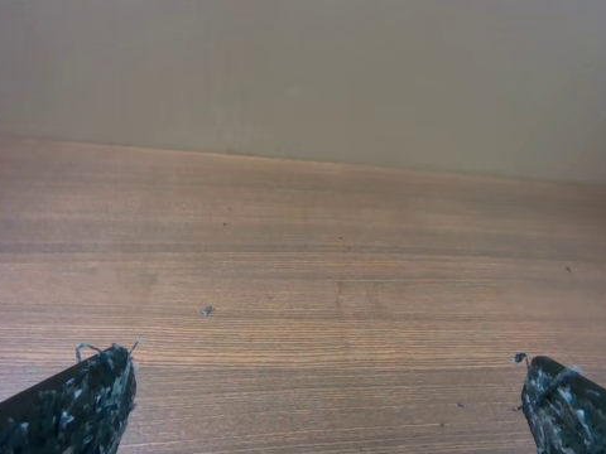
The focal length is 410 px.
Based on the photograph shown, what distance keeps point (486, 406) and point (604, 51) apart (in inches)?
22.03

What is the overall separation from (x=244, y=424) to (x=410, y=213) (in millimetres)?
341

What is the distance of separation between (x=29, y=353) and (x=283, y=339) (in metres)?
0.175

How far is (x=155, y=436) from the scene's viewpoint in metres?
0.252

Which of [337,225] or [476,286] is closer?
[476,286]

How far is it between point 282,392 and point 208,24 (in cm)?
45.4

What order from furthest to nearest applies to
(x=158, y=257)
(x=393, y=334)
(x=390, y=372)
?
(x=158, y=257), (x=393, y=334), (x=390, y=372)

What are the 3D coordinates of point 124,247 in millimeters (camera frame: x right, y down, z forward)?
(-169, 20, 403)

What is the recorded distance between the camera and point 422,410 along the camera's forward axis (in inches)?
11.05

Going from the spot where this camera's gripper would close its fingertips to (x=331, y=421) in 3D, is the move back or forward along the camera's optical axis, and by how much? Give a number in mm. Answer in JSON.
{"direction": "forward", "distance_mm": 174}

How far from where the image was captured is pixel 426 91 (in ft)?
1.903

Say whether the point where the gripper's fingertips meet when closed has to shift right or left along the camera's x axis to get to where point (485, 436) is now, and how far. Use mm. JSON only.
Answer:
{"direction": "right", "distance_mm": 117}

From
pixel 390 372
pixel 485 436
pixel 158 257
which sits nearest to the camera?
pixel 485 436

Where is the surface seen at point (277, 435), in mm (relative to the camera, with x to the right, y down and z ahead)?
(-16, 132, 259)

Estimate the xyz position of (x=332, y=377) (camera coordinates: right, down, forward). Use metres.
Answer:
(0.022, 0.111, 0.298)

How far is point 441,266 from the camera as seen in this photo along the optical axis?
42.8 centimetres

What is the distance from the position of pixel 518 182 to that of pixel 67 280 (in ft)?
2.074

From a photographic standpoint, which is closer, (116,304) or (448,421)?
(448,421)

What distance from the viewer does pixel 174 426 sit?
0.258 meters

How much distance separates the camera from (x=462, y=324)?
0.356 m

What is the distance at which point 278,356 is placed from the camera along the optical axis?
0.311m

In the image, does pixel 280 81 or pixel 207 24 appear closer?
pixel 207 24

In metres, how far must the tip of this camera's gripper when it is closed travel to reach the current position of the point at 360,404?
0.210

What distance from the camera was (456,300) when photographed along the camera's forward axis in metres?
0.384

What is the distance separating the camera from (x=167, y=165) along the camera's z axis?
0.557 meters

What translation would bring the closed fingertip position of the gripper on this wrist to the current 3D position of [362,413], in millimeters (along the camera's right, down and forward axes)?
(34, 93, 181)

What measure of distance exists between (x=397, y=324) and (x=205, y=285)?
0.172 metres
